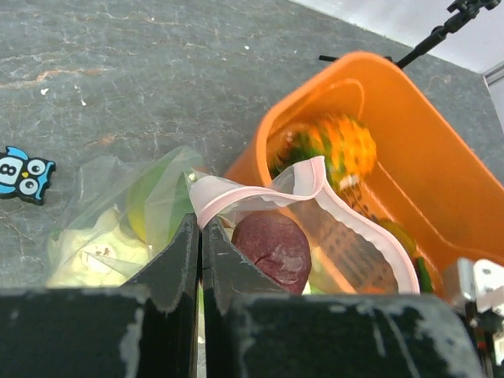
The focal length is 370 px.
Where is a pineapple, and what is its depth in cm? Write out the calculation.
Position in the image: (336, 137)
Opposite edges: (288, 141), (376, 161)
Apparent span = √((376 - 288)² + (161 - 141)²) = 90 px
Actual span ≈ 11.0 cm
Depth = focal length · actual span / apparent span = 370 · 11.0 / 90 = 45.2 cm
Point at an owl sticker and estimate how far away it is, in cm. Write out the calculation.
Position in the image: (14, 175)
Opposite edges: (5, 198), (23, 151)
Apparent span = √((23 - 5)² + (198 - 151)²) = 50 px
Actual span ≈ 5.2 cm
Depth = focal length · actual span / apparent span = 370 · 5.2 / 50 = 38.5 cm
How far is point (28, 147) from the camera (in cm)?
41.0
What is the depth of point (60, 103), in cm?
44.4
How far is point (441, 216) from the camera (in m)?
0.506
